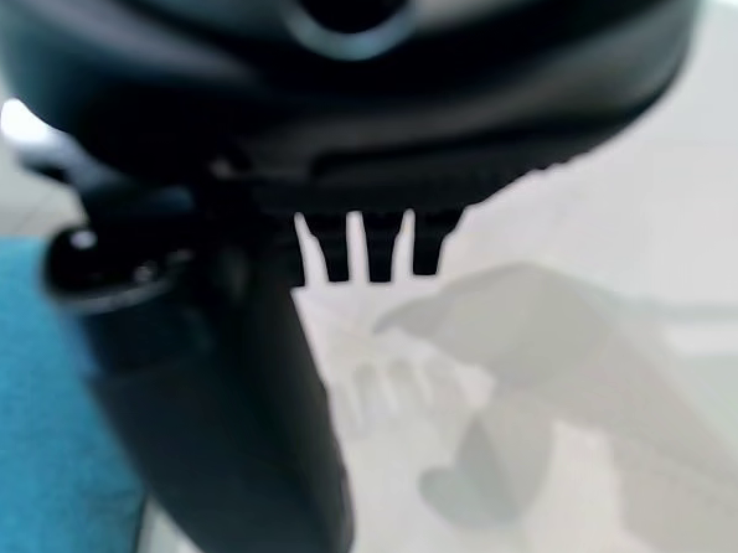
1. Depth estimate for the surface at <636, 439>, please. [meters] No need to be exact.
0.16 m
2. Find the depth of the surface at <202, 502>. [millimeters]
83 mm
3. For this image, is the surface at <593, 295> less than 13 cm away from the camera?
no
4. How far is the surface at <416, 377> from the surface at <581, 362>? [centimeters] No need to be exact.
9 cm
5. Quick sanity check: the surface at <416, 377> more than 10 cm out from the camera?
yes
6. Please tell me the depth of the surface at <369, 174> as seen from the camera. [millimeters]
62 mm
